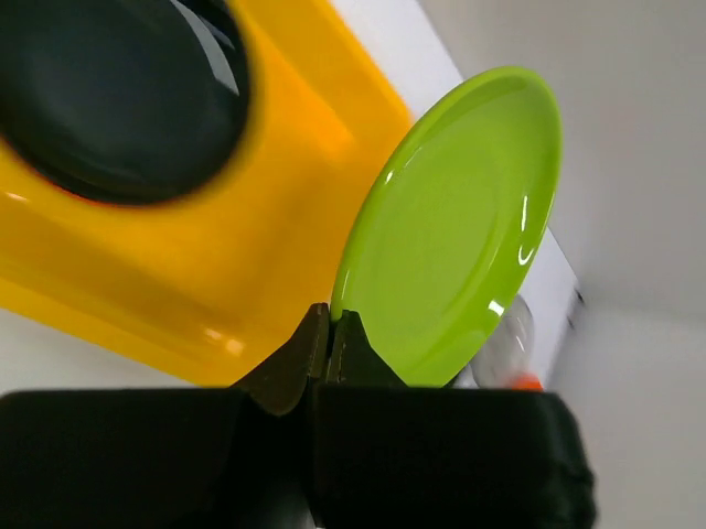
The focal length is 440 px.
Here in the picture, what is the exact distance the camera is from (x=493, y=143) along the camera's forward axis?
17.9cm

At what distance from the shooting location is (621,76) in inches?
15.05

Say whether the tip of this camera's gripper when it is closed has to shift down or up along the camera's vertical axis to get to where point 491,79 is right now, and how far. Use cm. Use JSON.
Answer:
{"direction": "up", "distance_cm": 7.9}

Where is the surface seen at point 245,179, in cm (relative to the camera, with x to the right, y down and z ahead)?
(-7.7, -6.4, 30.9)

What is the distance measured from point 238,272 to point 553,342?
0.596 meters

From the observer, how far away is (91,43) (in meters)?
0.227

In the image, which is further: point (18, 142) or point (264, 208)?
point (264, 208)

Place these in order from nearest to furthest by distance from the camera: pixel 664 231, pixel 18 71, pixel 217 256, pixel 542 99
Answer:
1. pixel 542 99
2. pixel 18 71
3. pixel 217 256
4. pixel 664 231

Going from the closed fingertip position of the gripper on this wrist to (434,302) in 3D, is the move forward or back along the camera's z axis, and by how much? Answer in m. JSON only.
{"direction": "forward", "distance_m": 0.054}

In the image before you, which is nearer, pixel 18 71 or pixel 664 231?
pixel 18 71

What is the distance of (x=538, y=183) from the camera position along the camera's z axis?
211 millimetres

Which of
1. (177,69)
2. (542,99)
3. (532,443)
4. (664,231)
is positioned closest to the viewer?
(532,443)

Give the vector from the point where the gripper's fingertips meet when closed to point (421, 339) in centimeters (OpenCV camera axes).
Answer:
(3.9, 1.8, 6.0)

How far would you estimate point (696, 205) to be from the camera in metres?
0.472

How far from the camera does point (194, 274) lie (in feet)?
0.958

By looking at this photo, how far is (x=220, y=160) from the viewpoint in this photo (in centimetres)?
28.8

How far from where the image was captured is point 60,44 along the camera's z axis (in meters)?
0.220

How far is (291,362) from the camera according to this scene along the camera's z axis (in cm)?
9.5

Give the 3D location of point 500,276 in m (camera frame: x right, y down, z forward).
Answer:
(0.078, 0.004, 0.229)

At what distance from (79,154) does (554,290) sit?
0.668 metres

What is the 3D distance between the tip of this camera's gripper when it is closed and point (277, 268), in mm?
194

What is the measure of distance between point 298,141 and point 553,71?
26.2 cm

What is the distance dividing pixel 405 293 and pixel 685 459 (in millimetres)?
754

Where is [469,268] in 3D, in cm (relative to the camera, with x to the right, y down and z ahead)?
(5.8, 0.0, 21.5)

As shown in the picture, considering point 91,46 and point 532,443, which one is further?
point 91,46

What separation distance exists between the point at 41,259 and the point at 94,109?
8.6cm

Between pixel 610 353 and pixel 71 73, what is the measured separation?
0.904 m
